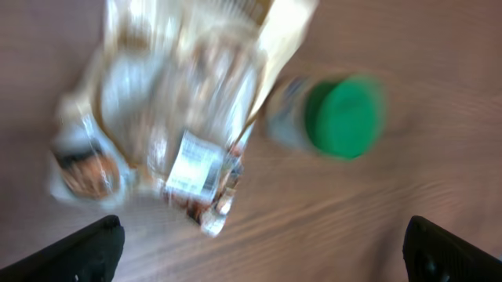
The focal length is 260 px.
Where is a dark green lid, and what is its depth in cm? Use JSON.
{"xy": [343, 106], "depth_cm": 19.0}
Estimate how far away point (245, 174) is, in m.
0.255
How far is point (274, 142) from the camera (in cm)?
26.5
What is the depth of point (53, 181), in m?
0.179
